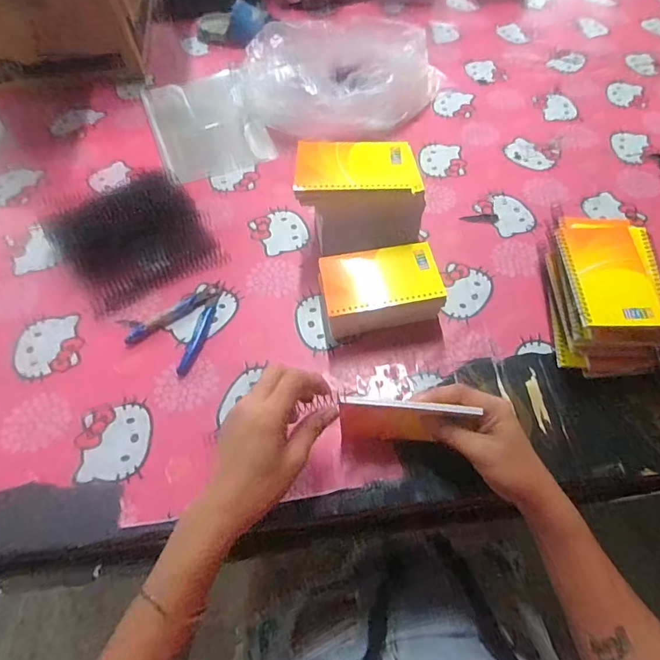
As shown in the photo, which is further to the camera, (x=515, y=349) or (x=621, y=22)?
(x=621, y=22)

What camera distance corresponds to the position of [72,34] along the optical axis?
76.8 centimetres

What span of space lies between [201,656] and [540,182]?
1.34 metres

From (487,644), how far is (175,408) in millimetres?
429

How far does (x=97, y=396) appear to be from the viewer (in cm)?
54.9

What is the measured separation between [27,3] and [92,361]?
609 millimetres

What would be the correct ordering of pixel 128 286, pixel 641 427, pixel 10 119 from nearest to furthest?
pixel 641 427, pixel 128 286, pixel 10 119

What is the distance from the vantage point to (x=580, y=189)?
649 millimetres

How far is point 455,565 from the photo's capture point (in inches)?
25.49

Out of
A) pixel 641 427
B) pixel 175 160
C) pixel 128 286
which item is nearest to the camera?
pixel 641 427

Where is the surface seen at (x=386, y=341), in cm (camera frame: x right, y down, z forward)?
(7.2, 1.1, 55.0)

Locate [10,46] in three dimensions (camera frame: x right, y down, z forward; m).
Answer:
(-0.520, -0.473, 0.782)

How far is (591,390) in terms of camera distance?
495 millimetres

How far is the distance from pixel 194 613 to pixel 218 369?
24.5cm

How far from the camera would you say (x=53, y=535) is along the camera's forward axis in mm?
491

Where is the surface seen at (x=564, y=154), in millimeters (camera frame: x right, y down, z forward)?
(386, -289, 689)

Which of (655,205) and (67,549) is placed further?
(655,205)

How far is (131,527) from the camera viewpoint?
1.564 ft

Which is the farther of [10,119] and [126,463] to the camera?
[10,119]

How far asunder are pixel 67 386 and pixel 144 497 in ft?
0.54

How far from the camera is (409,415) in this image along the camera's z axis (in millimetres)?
472

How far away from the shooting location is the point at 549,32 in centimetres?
88.2

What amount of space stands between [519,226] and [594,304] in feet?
0.72
